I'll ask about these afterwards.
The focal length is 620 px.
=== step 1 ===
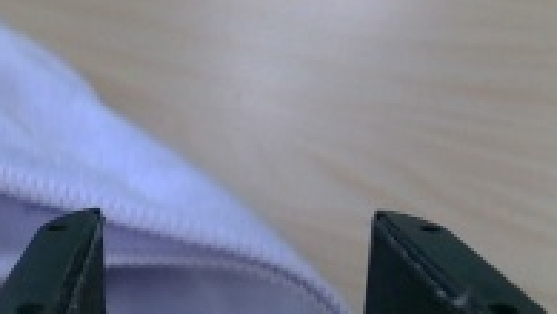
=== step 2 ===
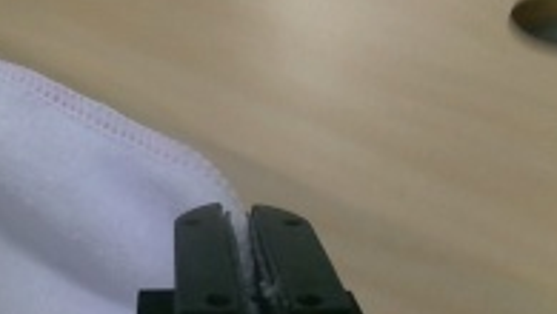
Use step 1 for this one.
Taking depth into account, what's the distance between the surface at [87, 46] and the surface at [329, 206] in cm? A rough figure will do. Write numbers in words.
Eighteen centimetres

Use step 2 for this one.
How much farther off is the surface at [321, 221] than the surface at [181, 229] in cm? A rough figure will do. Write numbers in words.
Fourteen centimetres

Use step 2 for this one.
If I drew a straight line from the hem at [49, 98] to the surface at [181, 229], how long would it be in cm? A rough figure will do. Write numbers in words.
Eight centimetres

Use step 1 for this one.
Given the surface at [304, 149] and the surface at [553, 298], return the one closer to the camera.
The surface at [553, 298]

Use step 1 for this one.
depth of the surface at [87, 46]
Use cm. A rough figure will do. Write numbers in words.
Thirty-four centimetres

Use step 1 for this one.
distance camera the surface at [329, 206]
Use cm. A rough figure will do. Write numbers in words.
Twenty-four centimetres

